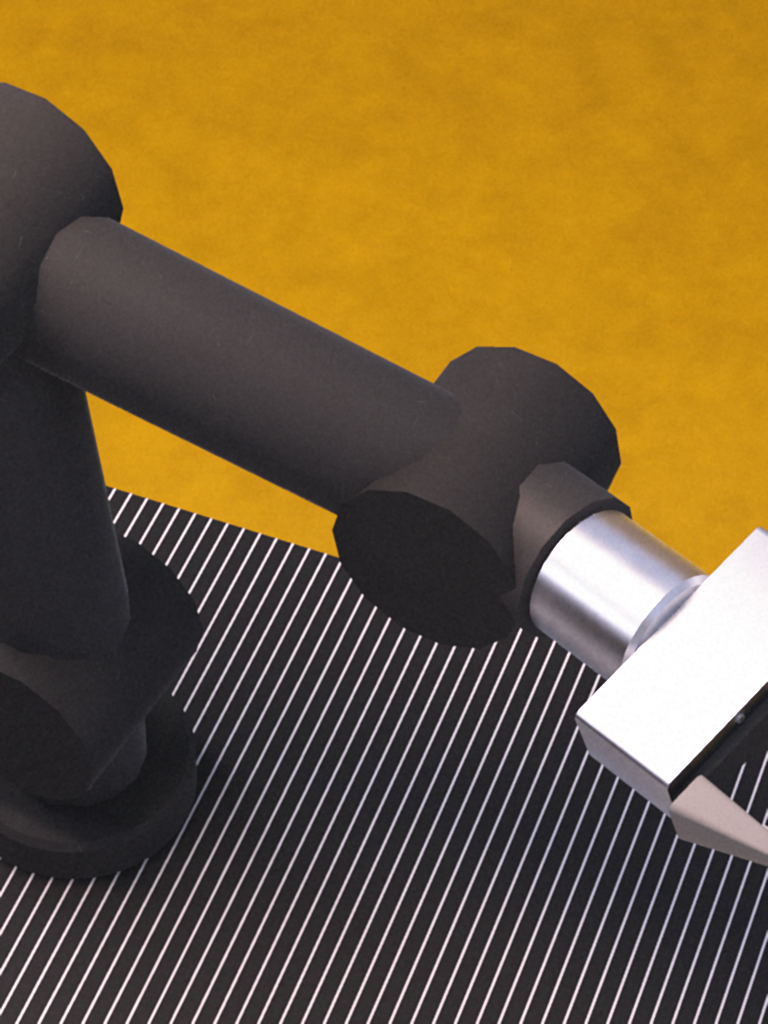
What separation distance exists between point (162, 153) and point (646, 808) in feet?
5.713

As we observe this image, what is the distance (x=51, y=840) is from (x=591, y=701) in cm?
40.6

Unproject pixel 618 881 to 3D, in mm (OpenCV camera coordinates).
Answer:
(136, 214, 1599)

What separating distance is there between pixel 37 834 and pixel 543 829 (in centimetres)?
29.6

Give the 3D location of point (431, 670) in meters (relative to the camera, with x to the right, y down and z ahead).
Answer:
(0.029, 0.098, 1.696)

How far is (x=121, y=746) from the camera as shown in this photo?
1529 millimetres

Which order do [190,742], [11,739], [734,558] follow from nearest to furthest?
1. [734,558]
2. [11,739]
3. [190,742]

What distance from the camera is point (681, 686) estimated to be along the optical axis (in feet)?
4.212

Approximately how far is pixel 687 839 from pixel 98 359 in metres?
0.359

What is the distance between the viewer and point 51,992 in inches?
60.55

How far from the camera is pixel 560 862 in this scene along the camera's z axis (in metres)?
1.606

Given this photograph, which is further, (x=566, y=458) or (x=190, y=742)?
(x=190, y=742)

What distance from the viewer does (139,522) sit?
1768 millimetres

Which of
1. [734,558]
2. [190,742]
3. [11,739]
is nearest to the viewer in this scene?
[734,558]

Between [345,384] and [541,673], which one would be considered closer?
[345,384]

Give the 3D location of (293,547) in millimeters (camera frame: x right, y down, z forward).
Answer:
(-58, 23, 1758)

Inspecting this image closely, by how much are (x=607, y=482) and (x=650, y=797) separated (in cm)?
18.5

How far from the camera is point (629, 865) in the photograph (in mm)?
1606

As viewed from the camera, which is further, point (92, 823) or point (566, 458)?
point (92, 823)

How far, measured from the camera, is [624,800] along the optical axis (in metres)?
1.637

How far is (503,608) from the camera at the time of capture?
1351 mm

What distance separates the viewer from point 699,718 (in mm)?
1272

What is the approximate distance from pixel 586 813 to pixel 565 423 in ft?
1.119
